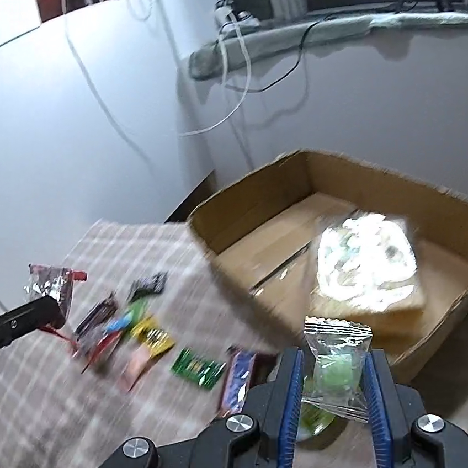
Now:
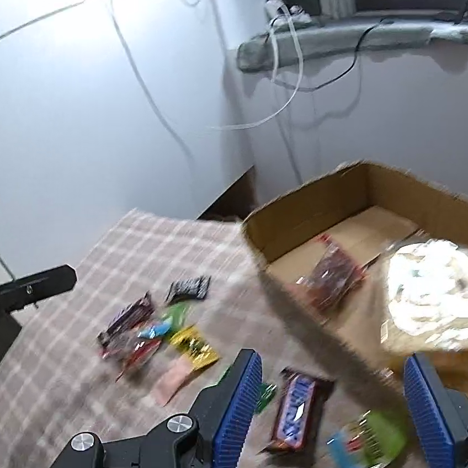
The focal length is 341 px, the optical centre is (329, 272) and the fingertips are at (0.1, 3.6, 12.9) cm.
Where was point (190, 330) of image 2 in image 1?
[148, 321]
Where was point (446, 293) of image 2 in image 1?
[375, 260]
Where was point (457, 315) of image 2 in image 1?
[386, 279]
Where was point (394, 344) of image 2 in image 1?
[323, 309]
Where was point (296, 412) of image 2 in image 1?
[239, 384]
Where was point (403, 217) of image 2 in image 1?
[342, 199]
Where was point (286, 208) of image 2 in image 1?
[230, 200]
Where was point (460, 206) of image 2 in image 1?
[391, 180]
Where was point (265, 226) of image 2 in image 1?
[210, 219]
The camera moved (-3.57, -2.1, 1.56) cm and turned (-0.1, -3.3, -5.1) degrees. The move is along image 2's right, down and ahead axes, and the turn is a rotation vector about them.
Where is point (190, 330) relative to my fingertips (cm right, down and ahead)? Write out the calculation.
Match in image 1: (148, 321)
Lens distortion: noticeable, but triangulation still works here
With the camera's turn undone = (148, 321) rotated by (0.1, 3.3, 5.1) degrees = (169, 304)
Shift in y = 304 - 330 = -26 px
Pixels from centre = 304 - 272 = 32 px
Depth = (focal length * move down - pixels from centre * move ahead) / shift = (341 * (-2.1) - 32 * 1.56) / (-26) = (-716.1 - 49.92) / (-26) = -766.02 / (-26) = 29.5 cm
Right of the camera ~ -13.0 cm
Down from the camera ~ 5.4 cm
Offset = (right, down, depth) - fingertips = (-13.0, 5.4, 29.5) - (0.1, 3.6, 12.9) = (-13.1, 1.8, 16.6) cm
If I closed now, would that point be between the fingertips? no
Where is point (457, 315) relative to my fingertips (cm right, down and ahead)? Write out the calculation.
Match in image 1: (386, 279)
Lens distortion: too large to triangulate
Depth ~ 22.4 cm
Right of the camera ~ 8.9 cm
Down from the camera ~ 3.1 cm
Offset = (right, down, depth) - fingertips = (8.9, 3.1, 22.4) - (0.1, 3.6, 12.9) = (8.8, -0.5, 9.5) cm
If I closed now, would that point be between the fingertips? no
